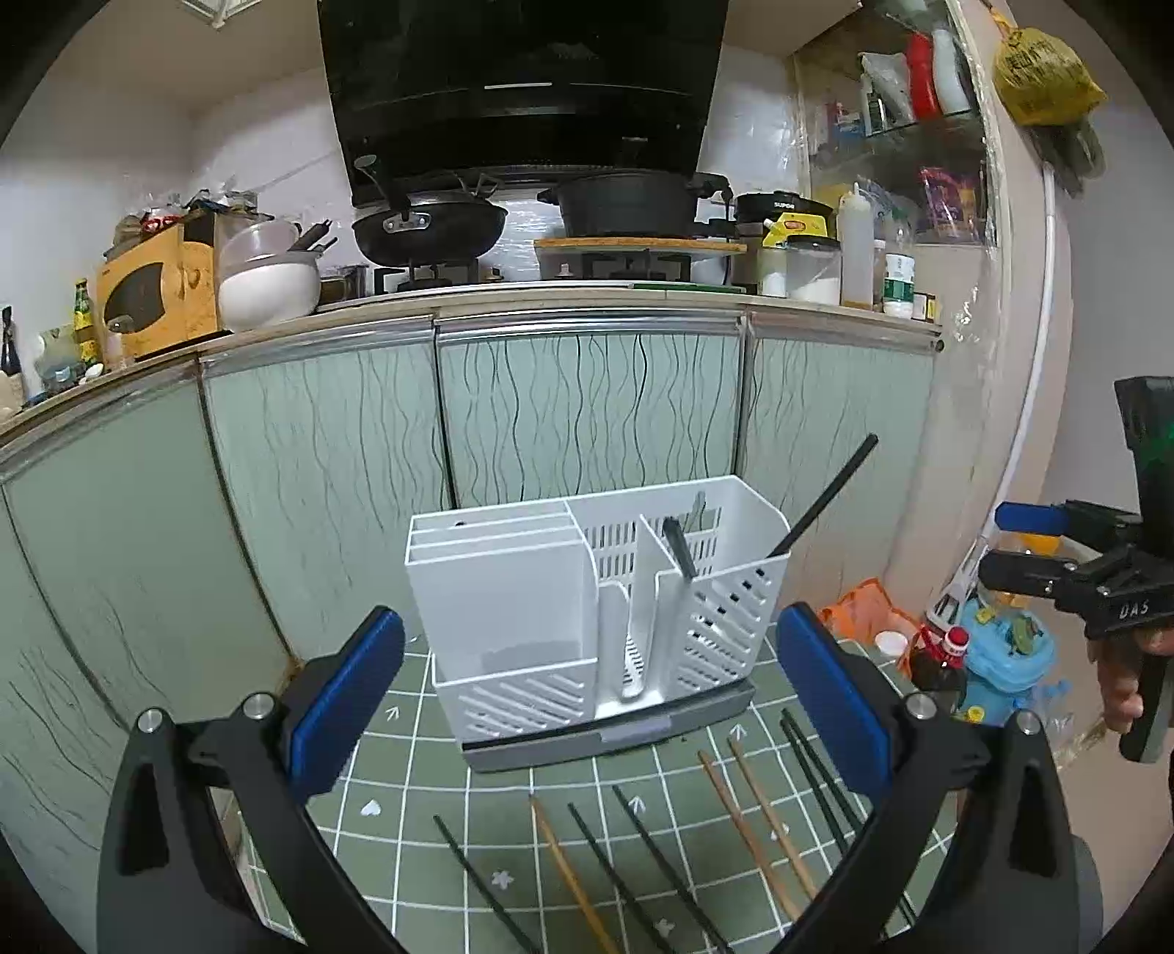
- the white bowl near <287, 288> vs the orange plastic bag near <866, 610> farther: the orange plastic bag
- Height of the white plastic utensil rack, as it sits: 183 millimetres
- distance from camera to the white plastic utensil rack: 264 millimetres
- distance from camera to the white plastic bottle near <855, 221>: 618 millimetres
